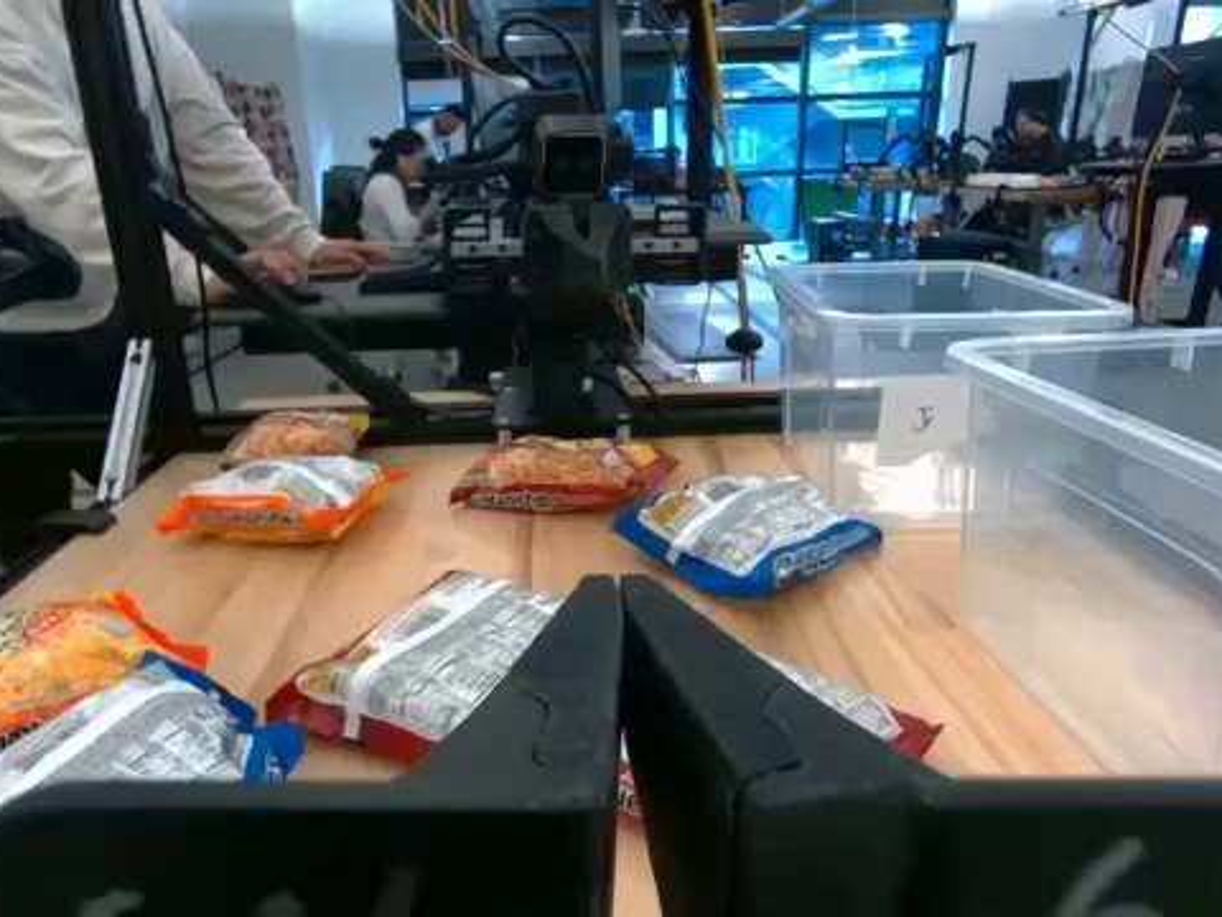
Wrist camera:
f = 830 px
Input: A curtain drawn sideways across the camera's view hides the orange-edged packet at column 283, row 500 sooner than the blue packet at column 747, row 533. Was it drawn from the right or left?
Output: Left.
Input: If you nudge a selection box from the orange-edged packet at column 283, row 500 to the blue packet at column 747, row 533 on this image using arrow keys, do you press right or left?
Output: Right.
